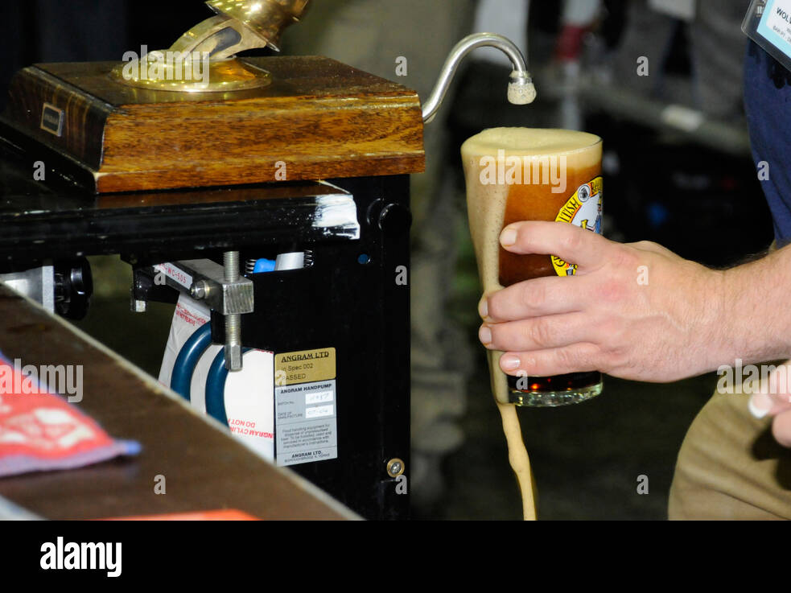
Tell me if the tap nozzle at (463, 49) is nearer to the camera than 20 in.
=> no
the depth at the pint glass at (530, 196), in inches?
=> Roughly 40.8 in from the viewpoint.
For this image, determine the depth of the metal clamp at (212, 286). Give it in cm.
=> I'd estimate 104.9 cm.
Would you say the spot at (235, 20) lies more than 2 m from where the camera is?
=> no
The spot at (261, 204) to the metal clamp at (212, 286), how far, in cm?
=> approx 5.5 cm
